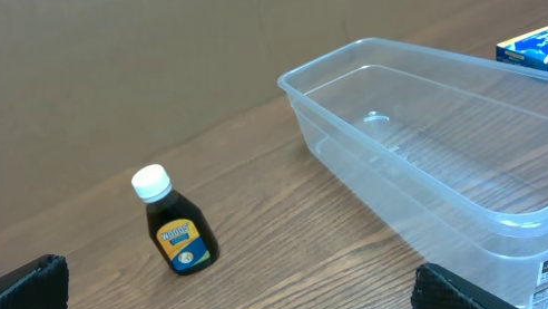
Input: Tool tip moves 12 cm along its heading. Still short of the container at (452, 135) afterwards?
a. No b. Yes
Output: b.
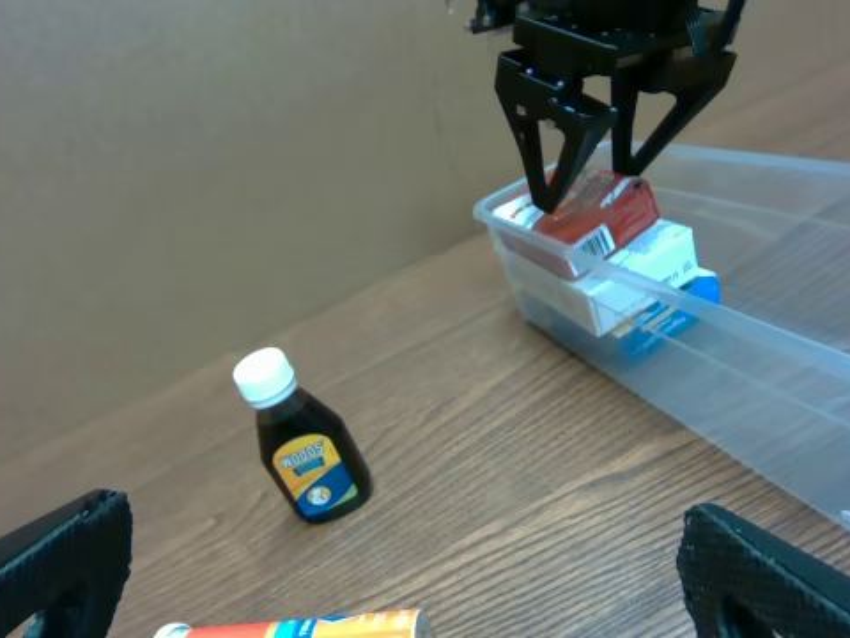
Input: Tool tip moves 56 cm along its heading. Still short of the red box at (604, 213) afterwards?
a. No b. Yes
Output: a.
